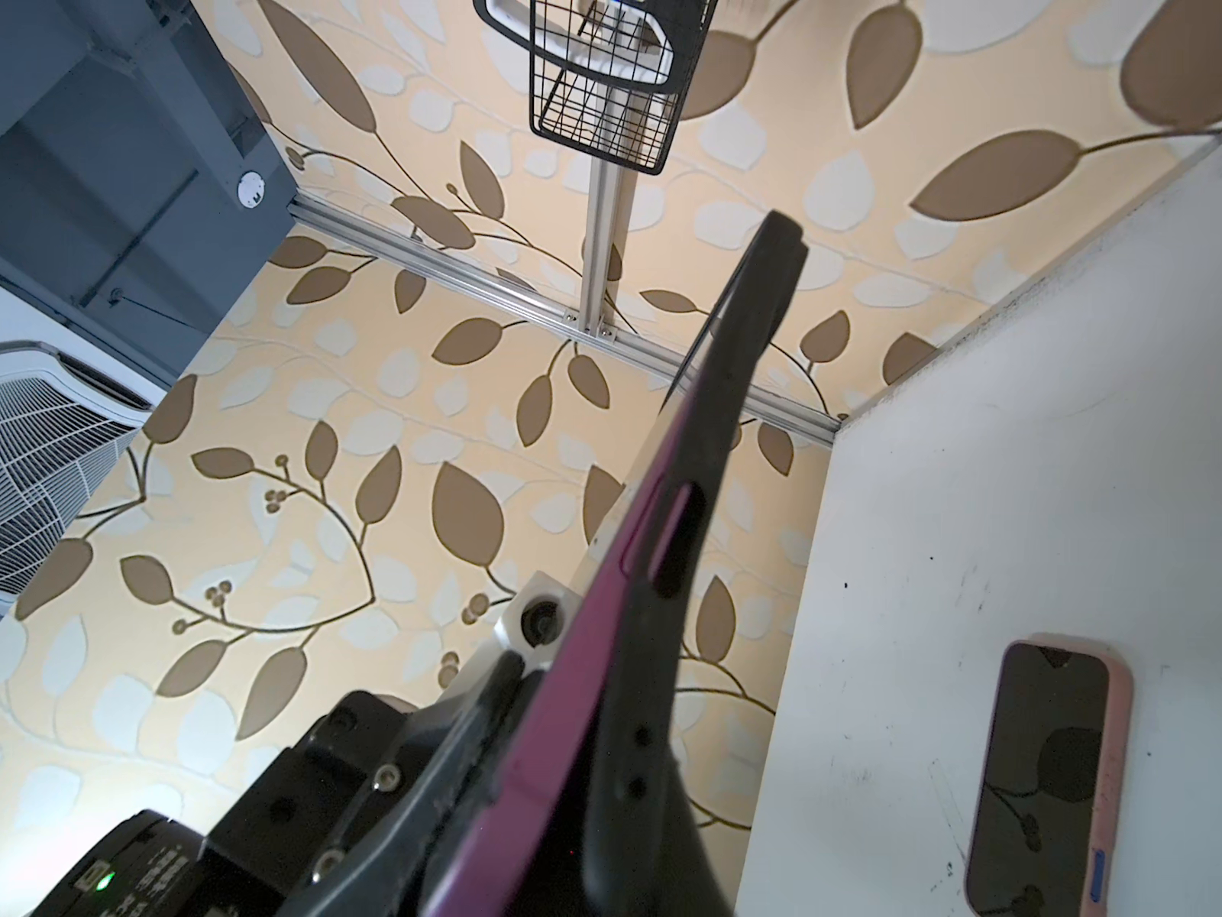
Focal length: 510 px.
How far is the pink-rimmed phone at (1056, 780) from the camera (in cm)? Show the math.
Actual size ≈ 7.2 cm
Edges: (983, 771), (1120, 788)
Apparent size = √((1120 - 983)² + (788 - 771)²) = 138 px
Depth = focal length × actual size / apparent size = 510 × 7.2 / 138 = 26.6 cm
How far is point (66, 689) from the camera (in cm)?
62.3
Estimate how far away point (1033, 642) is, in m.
0.331
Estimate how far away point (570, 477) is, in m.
0.785
